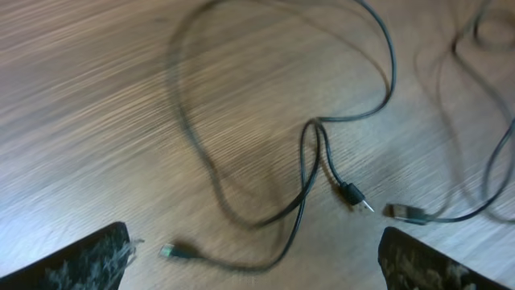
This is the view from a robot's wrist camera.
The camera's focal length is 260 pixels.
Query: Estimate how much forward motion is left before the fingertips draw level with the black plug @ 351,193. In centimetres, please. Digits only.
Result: 11.1
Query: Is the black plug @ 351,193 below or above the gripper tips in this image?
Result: Above
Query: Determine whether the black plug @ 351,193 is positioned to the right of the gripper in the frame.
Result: Yes
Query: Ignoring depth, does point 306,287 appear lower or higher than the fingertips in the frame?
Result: Lower
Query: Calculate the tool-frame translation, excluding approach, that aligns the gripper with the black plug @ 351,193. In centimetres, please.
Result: right 8.0 and down 6.2
